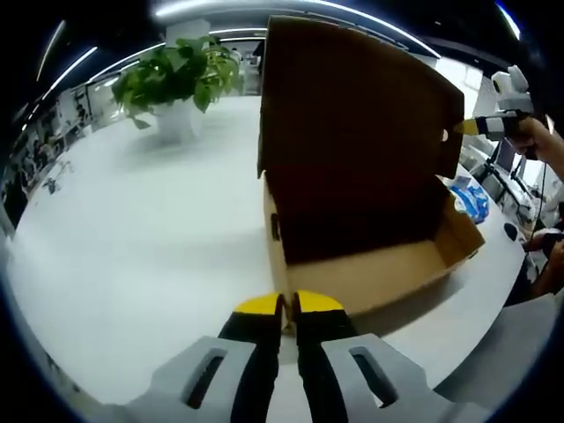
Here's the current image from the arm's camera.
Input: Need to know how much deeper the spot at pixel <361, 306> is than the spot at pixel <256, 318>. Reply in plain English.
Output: It's 9.5 centimetres deeper.
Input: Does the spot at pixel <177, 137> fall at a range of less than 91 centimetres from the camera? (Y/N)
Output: Y
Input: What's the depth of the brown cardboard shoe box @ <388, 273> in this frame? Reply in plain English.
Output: The depth is 20.4 centimetres.
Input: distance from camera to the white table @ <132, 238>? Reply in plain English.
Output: I'd estimate 21.2 centimetres.
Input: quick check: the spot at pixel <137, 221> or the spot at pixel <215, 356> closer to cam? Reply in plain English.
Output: The spot at pixel <215, 356>.
